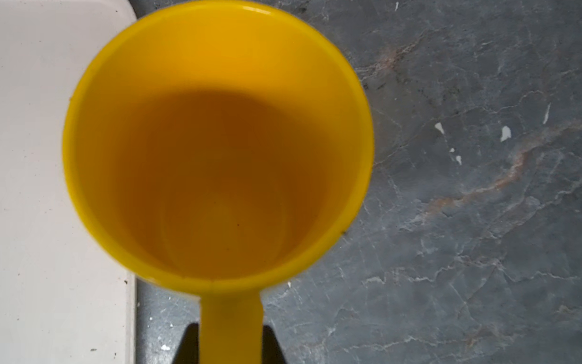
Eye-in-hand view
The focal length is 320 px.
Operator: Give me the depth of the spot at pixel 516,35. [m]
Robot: roughly 0.257 meters
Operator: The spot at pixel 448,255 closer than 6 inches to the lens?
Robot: no
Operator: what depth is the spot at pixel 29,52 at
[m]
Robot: roughly 0.178 meters
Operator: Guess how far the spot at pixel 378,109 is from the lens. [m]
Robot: roughly 0.235 meters
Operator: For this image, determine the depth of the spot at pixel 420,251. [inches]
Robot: roughly 9.5 inches
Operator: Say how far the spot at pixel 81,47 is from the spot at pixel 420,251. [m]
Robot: roughly 0.264 meters
